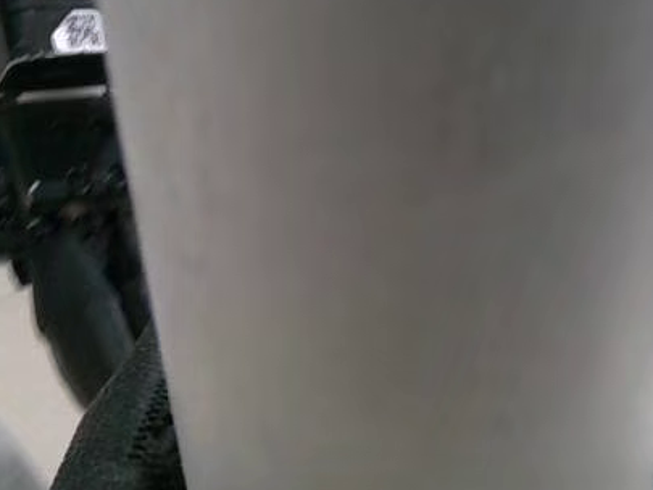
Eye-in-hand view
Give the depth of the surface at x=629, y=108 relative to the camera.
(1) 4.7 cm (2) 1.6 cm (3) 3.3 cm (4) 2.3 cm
1
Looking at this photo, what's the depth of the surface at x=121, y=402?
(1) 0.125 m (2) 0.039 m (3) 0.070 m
3
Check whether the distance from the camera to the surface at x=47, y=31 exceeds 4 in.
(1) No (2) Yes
2
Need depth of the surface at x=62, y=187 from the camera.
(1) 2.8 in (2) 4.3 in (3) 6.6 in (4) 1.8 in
3
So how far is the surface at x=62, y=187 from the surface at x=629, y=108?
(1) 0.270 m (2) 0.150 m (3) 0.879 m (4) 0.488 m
2
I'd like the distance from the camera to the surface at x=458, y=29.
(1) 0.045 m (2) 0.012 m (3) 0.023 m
1
